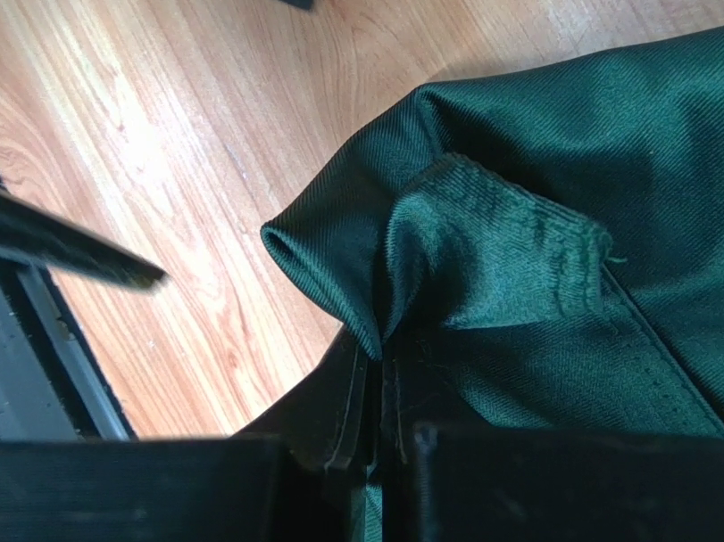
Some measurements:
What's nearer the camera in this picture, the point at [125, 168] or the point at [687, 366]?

point at [687, 366]

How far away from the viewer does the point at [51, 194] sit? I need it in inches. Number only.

9.0

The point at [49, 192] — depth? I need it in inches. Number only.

9.0

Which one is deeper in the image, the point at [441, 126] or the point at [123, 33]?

point at [123, 33]

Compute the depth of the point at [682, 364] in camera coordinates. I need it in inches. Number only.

4.7

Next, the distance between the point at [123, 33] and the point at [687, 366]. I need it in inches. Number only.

7.4

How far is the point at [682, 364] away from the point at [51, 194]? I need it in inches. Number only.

8.8

